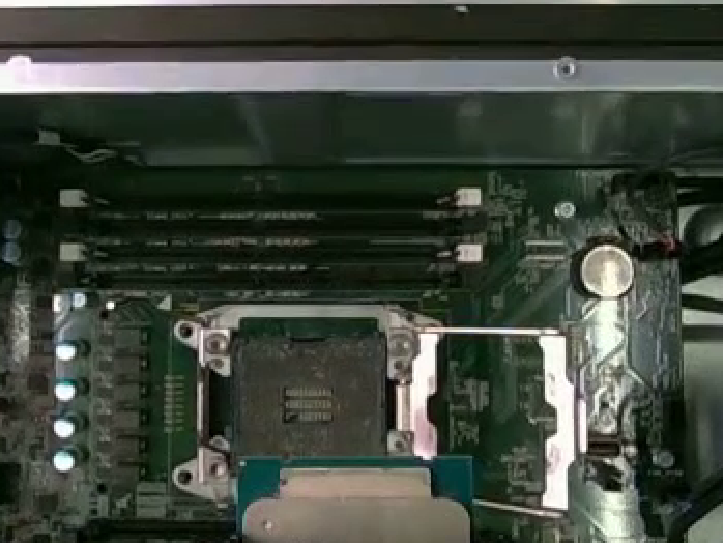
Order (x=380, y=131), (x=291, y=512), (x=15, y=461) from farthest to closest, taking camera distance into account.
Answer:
(x=15, y=461)
(x=380, y=131)
(x=291, y=512)

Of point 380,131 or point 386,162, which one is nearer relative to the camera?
point 380,131

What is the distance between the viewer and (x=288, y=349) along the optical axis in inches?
12.33

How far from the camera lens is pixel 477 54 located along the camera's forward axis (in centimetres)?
17.1

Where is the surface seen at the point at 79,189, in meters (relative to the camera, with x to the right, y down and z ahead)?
(-0.104, -0.030, 0.297)

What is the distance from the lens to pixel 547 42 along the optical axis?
0.563ft

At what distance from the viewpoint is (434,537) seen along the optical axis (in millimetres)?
153

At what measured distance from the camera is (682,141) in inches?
11.09

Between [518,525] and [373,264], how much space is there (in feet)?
0.370

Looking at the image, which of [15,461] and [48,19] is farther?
[15,461]

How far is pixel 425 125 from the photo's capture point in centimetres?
25.7

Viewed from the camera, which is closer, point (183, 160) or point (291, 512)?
point (291, 512)

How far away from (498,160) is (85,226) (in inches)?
6.23

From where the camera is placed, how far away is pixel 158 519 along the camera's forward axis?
0.310 metres

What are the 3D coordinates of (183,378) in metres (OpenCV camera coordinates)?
(-0.068, 0.041, 0.313)

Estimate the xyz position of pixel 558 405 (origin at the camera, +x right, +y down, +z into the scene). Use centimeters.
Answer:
(6.4, 4.3, 27.5)

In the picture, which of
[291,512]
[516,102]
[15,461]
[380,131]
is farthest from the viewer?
[15,461]

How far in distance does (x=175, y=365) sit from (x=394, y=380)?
8.4cm

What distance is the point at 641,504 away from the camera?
1.050 ft

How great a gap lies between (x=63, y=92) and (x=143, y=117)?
9.1cm

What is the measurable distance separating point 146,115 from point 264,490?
0.465 feet

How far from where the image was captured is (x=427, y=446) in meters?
0.306

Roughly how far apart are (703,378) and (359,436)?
141 millimetres
